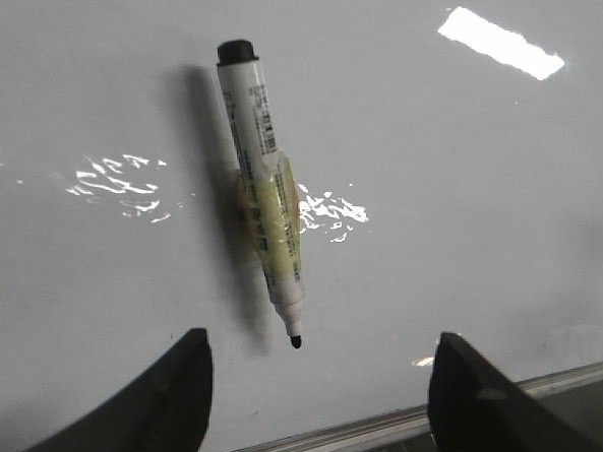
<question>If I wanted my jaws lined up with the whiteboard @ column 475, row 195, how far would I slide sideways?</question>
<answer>Right: 9.8 centimetres.</answer>
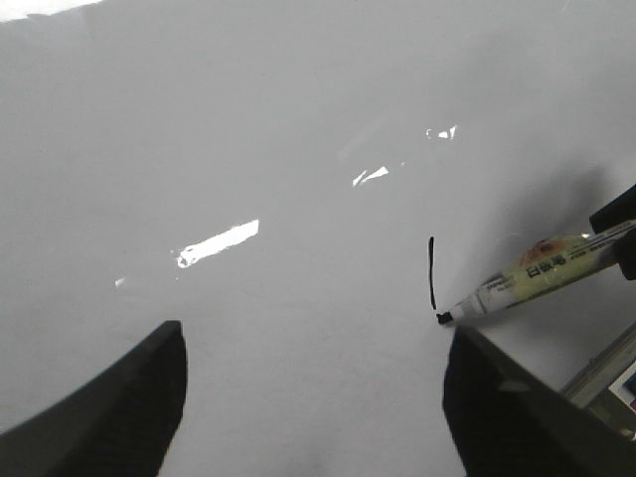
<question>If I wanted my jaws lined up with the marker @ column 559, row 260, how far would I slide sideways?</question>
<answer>Right: 11.7 centimetres.</answer>
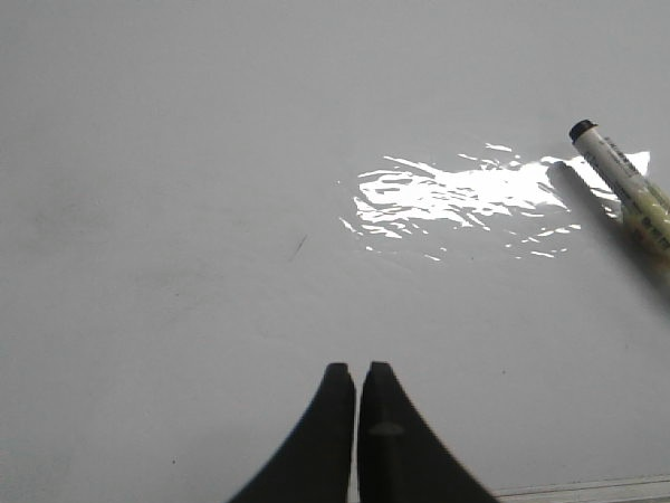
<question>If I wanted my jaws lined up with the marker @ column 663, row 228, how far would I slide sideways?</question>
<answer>Right: 15.2 centimetres.</answer>
